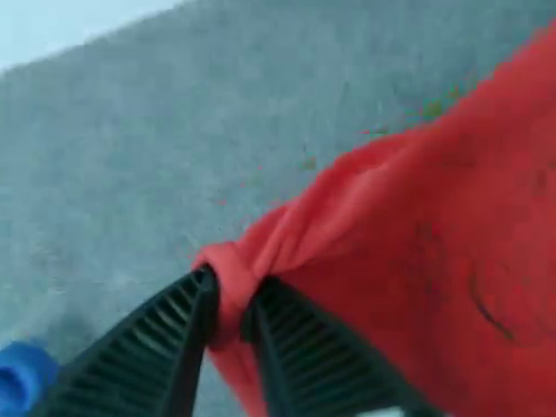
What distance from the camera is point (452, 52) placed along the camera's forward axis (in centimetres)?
42.3

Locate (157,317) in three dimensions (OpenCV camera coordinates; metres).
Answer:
(-0.026, 0.023, 0.108)

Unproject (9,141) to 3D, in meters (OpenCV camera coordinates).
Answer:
(-0.246, -0.062, 0.454)

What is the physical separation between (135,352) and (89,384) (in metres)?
0.010

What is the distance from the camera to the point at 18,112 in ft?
1.540

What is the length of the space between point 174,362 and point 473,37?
16.42 inches

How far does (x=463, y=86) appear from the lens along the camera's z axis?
0.406m

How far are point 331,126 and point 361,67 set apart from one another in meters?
0.066

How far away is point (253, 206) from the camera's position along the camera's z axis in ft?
1.259

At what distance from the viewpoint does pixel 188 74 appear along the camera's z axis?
0.460m

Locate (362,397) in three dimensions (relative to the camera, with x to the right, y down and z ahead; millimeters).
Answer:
(14, 32, 88)

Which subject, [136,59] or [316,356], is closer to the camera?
[316,356]

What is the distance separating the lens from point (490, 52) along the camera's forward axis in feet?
1.367

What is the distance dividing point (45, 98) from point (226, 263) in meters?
0.421

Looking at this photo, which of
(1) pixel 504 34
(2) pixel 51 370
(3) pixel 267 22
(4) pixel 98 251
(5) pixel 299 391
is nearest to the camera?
(5) pixel 299 391

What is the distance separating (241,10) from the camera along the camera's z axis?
49.4 centimetres

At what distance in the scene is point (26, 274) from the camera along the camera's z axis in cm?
38.6

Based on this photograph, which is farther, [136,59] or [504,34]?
[136,59]

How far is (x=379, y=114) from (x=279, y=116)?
0.266 ft

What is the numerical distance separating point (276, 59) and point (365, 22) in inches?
3.45

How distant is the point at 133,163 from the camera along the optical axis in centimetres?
42.0

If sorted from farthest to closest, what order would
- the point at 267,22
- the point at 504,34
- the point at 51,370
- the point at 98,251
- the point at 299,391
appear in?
the point at 267,22, the point at 504,34, the point at 98,251, the point at 51,370, the point at 299,391

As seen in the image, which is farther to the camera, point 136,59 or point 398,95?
point 136,59
